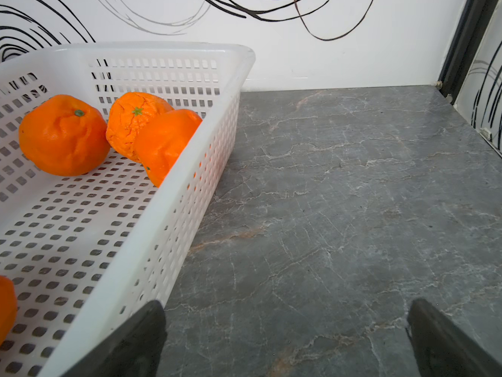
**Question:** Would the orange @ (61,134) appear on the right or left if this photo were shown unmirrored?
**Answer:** left

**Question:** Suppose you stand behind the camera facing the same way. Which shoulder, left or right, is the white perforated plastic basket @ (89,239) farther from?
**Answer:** right

